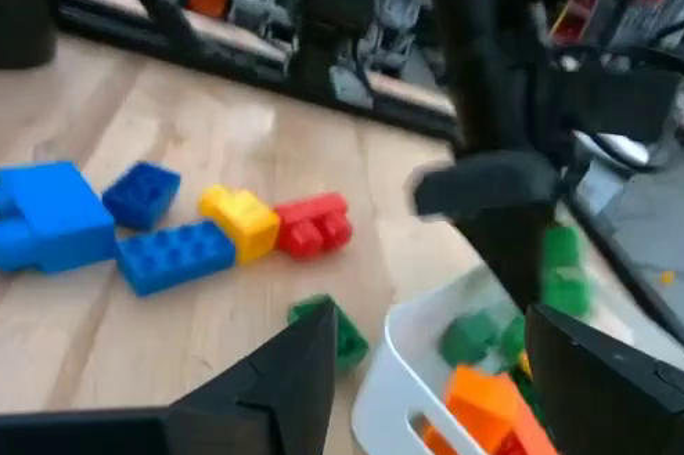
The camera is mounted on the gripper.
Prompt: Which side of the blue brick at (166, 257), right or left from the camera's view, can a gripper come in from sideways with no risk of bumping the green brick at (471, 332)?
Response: left

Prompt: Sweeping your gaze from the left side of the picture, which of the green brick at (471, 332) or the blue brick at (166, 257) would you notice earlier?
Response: the blue brick

